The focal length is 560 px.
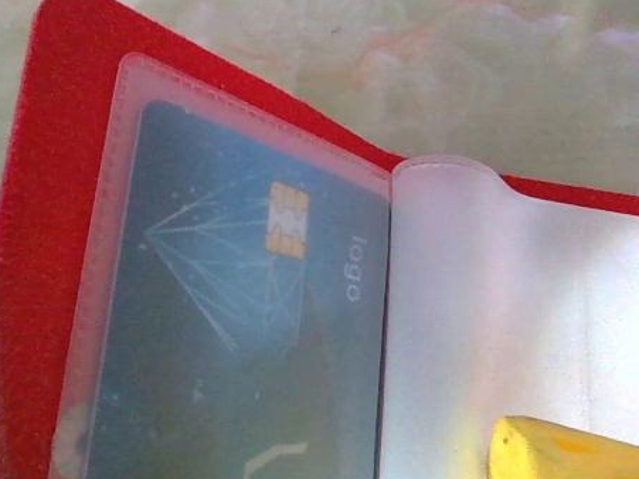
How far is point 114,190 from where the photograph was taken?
64 millimetres

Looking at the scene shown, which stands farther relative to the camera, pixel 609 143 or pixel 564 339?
pixel 609 143

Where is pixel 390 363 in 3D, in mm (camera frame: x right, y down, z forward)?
(12, 21, 97)

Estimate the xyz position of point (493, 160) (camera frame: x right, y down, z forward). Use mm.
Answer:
(39, -18, 127)

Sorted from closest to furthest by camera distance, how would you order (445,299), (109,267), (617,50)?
(109,267) < (445,299) < (617,50)

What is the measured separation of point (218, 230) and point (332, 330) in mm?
27

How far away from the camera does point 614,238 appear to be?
0.407ft

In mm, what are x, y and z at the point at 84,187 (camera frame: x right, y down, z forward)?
(-27, -6, 61)

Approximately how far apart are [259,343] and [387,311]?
30mm

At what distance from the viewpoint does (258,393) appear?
0.253 ft

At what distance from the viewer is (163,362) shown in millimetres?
67

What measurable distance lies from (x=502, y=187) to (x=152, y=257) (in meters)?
0.075

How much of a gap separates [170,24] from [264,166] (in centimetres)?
5.1

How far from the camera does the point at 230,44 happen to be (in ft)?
0.377

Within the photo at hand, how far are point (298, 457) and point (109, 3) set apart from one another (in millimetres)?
67

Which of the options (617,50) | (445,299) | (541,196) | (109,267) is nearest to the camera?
(109,267)

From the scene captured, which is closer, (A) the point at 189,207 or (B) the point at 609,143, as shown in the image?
(A) the point at 189,207

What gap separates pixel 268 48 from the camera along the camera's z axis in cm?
11.7

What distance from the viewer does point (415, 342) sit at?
0.098m

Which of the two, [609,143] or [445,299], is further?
[609,143]

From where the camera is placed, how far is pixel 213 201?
74 millimetres

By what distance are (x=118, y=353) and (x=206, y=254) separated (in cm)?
1.7

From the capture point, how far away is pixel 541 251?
11.7 cm
